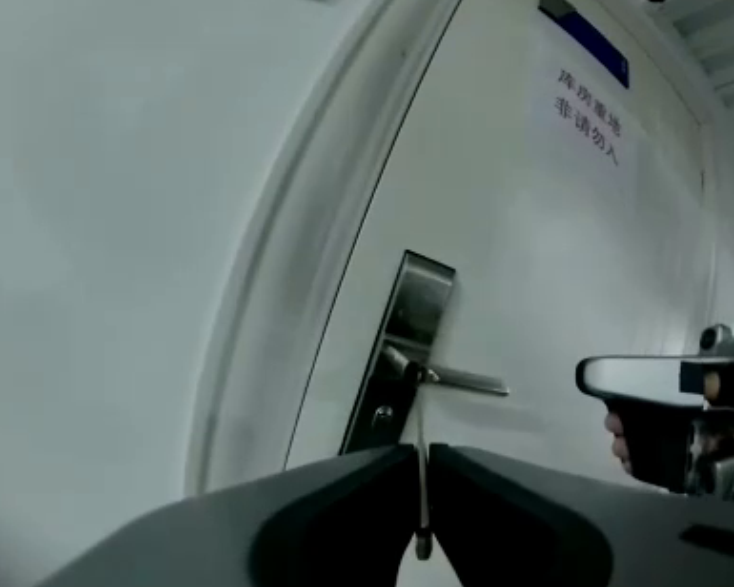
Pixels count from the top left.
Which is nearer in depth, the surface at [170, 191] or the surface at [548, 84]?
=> surface at [170, 191]
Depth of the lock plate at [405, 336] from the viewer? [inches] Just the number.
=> 13.0
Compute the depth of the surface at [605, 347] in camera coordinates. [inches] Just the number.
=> 15.9
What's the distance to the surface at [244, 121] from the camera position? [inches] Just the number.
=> 11.5
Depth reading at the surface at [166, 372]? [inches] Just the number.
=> 10.9
